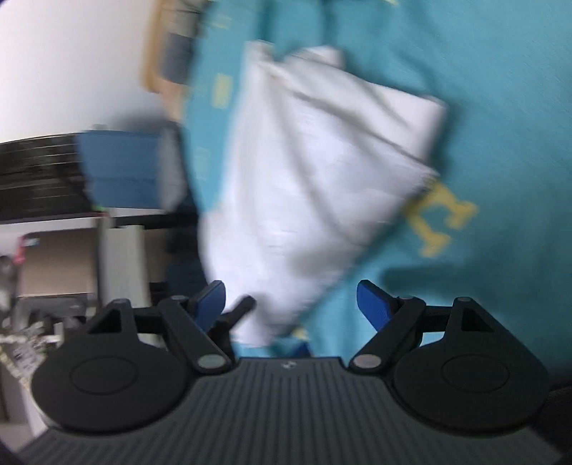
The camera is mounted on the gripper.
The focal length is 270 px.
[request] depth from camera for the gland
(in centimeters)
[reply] no gland visible
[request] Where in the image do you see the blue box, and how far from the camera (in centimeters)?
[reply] (121, 167), 116.5 cm
